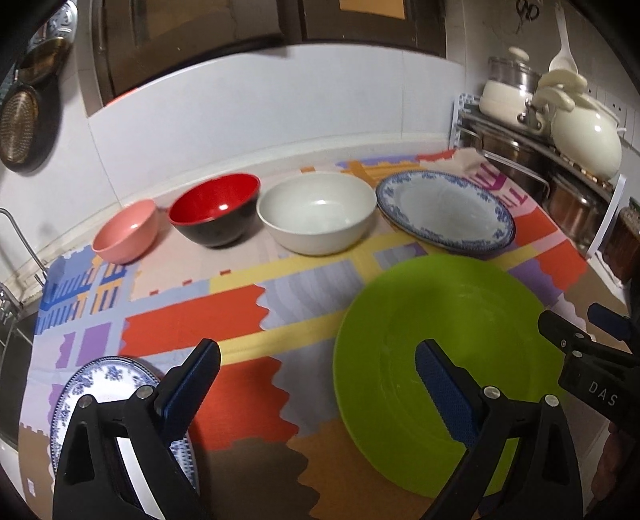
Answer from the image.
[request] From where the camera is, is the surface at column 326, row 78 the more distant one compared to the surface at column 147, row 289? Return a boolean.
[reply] true
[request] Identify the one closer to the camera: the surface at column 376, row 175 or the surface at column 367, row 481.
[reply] the surface at column 367, row 481
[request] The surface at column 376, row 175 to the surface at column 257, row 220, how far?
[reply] about 21.6 cm
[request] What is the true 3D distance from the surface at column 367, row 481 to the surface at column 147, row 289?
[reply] about 29.9 cm
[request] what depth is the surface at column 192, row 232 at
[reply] about 23.4 cm
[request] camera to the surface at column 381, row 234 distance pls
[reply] about 28.2 cm
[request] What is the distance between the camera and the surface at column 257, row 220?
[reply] about 32.3 cm
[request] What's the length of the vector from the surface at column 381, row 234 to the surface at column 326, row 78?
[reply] about 28.6 cm
